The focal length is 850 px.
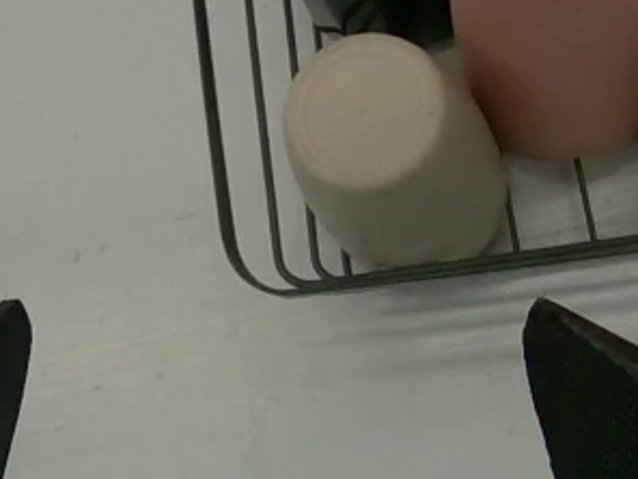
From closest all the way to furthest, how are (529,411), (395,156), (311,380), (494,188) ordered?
(395,156) → (494,188) → (529,411) → (311,380)

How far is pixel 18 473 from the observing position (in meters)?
0.42

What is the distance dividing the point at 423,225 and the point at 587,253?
107mm

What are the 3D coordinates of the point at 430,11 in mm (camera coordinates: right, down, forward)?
(45, -93, 343)

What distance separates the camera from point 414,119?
0.842ft

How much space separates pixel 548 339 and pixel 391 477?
24.8 cm

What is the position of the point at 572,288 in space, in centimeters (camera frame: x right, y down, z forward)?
(10.5, 2.0, 36.1)

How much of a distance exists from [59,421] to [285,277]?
0.445 feet

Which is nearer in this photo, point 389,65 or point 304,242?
point 389,65

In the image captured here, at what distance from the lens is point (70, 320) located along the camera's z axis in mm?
425

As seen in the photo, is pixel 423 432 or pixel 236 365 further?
pixel 236 365

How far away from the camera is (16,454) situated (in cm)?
42.1

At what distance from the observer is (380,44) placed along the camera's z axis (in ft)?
0.87

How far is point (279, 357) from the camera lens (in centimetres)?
39.2

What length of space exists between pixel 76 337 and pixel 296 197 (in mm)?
132

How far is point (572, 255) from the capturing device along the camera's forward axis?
357 millimetres

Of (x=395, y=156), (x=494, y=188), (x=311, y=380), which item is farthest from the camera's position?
(x=311, y=380)

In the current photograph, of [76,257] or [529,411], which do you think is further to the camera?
[76,257]

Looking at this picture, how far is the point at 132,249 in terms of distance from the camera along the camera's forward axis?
422mm

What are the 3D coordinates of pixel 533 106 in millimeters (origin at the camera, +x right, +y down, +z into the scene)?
(75, -47, 299)

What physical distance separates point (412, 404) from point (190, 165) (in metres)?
0.16

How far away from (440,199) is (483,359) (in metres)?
0.12

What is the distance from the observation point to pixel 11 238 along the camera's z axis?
0.44 meters
